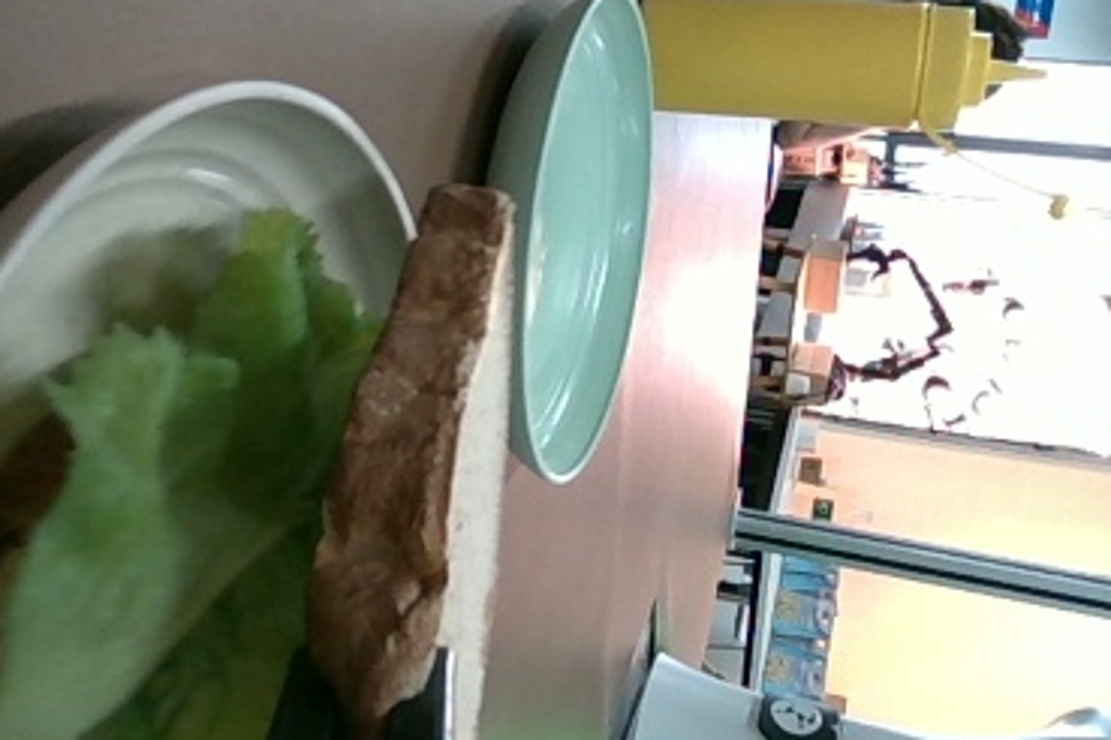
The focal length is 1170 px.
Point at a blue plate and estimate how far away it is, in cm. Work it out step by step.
Location: (567, 200)
Opposite edges: (551, 479), (579, 2)
Size in the image = √((579 - 551)² + (479 - 2)²) = 478 px
Physical size ≈ 18.8 cm
Depth = focal length · physical size / size in the image = 1170 · 18.8 / 478 = 46.0 cm
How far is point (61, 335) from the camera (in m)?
0.20
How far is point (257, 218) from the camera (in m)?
0.23
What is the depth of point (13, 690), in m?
0.17
